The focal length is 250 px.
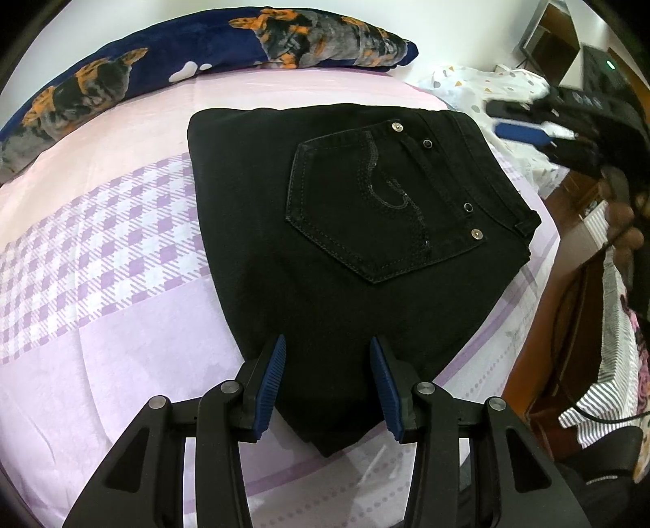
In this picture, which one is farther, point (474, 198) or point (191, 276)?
point (474, 198)

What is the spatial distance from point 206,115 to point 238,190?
0.272 feet

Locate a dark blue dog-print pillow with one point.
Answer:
[195, 53]

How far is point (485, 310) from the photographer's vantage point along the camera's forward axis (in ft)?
0.479

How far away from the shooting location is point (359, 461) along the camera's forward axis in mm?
108

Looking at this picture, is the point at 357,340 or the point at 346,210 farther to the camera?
the point at 346,210

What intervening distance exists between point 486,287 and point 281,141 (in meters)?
0.176

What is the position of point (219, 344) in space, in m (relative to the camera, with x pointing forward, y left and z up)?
(0.127, 0.060, -0.039)

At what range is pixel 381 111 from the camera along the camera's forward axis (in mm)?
177

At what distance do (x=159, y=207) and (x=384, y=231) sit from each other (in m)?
0.167

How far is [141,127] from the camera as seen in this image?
19.9 cm

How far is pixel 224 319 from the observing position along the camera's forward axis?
13.4 cm

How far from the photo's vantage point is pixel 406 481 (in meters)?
0.105

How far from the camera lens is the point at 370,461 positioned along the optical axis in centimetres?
10.9

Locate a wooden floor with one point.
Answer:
(540,358)

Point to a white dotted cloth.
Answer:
[488,87]

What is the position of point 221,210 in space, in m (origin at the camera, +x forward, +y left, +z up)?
(0.134, 0.061, 0.038)

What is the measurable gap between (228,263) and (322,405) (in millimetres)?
88

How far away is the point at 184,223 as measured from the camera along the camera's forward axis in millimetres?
156

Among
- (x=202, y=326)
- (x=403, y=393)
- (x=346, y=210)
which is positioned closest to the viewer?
(x=403, y=393)
